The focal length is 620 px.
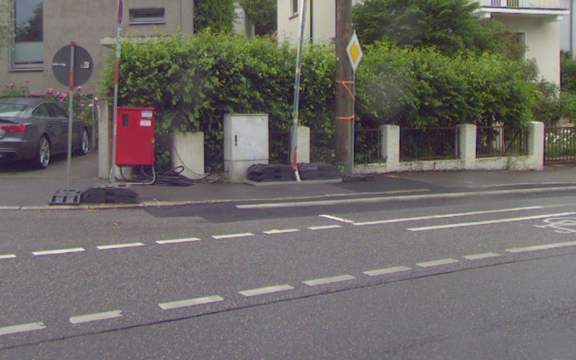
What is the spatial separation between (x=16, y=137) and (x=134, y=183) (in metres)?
2.74

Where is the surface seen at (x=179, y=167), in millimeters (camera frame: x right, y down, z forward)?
(-1965, -198, 11083)

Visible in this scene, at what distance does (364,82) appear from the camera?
13.4m

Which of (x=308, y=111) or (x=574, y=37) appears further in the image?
(x=574, y=37)

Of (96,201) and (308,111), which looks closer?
(96,201)

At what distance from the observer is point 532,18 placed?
26390 mm

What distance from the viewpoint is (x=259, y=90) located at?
12.0 m

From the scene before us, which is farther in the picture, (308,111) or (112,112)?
(308,111)

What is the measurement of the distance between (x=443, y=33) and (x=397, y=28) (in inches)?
53.9

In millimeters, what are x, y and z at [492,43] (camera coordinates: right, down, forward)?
(6090, -4003, 19527)

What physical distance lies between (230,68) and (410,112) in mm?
4770

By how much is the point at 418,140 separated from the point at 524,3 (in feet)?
42.0

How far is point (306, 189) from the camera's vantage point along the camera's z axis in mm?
10459

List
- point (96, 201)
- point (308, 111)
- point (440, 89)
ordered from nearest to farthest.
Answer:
point (96, 201), point (308, 111), point (440, 89)

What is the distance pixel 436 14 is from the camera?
61.4 feet

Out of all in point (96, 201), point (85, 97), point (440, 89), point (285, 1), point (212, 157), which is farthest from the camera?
point (285, 1)

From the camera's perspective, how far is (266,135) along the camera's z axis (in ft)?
40.7

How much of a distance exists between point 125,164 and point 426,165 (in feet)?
23.2

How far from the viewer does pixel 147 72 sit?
432 inches

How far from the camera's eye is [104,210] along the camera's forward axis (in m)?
8.15

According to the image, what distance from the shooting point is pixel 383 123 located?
13866mm

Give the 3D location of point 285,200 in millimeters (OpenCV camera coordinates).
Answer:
(-61, 289, 9529)

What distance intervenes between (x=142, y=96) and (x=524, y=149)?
10151 millimetres
